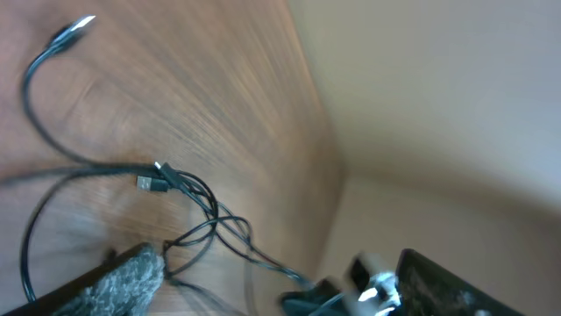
Pushing the small plug near (x=67, y=36) from its right side in the image, would it travel toward the edge or the middle of the photo? -> the edge
Quick one, camera's view: which side of the soft bright glare near (x=371, y=292) is closer to the gripper, right or left? -> left
If I nudge the soft bright glare near (x=371, y=292) closer to the small plug near (x=67, y=36), which way does it travel in the photo, left or right? -> left
